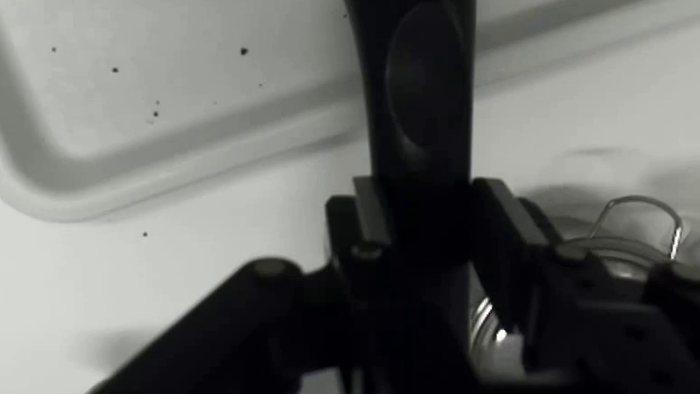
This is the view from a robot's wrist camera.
[request] Need to know if pixel (695, 27) is further from the camera than the pan handle near (416, 23). Reply YES or NO.
[reply] YES
[request] At what distance from the camera does pixel (120, 259) appear, in inches?
[reply] 10.6 in
[request] Is pixel (297, 183) out past 4.7 in from the camera? Reply YES or NO.
[reply] YES
[request] Please report the distance between the lens and pixel (225, 293). [inches]
[reply] 4.5 in
[request] Tell me how far into the scene pixel (448, 59) sits, measured from the camera. [inches]
[reply] 6.2 in
[request] Estimate how far from the lens pixel (671, 256) is. [inches]
[reply] 10.2 in
[request] Based on this photo, what's the distance between pixel (5, 4) and the pan handle near (416, 23), in inches?
[reply] 6.3 in
[request] How far off is pixel (5, 4) from whoever took this picture, in inches?
[reply] 8.9 in
